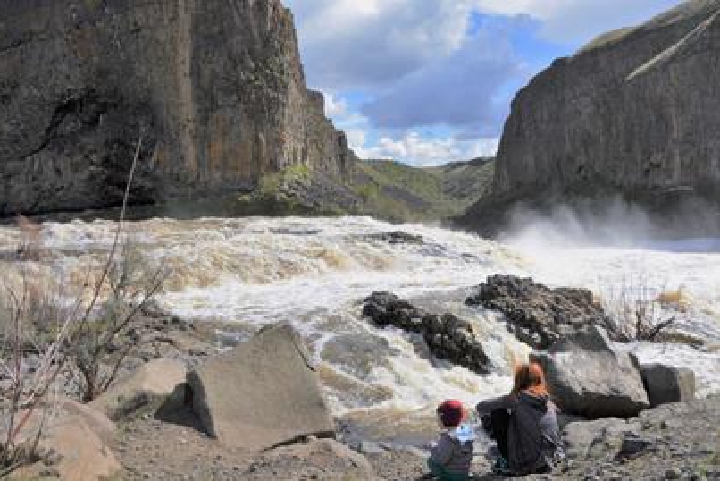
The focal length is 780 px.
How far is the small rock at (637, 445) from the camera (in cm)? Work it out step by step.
Edge pixels: (617, 455), (654, 444)
Actual span ≈ 30.6 cm
Apparent span = √((654 - 617)² + (455 - 444)²) = 39 px
Distance = focal length · actual span / apparent span = 780 · 30.6 / 39 = 612.0 cm
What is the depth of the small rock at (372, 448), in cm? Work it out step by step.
Edge pixels: (358, 445), (386, 452)
Actual span ≈ 28.8 cm
Apparent span = √((386 - 358)² + (452 - 445)²) = 29 px
Distance = focal length · actual span / apparent span = 780 · 28.8 / 29 = 774.6 cm
